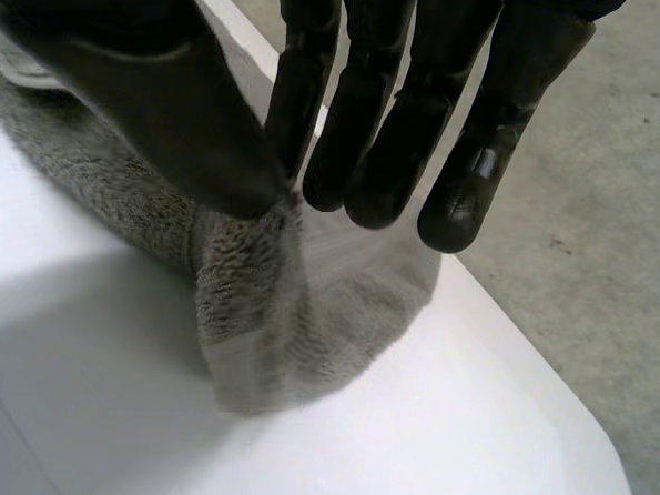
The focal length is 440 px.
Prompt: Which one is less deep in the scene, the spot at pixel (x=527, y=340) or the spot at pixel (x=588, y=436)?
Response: the spot at pixel (x=588, y=436)

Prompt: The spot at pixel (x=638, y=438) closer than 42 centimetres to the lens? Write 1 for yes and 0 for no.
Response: 0

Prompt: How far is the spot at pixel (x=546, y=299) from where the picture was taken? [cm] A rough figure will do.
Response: 57 centimetres

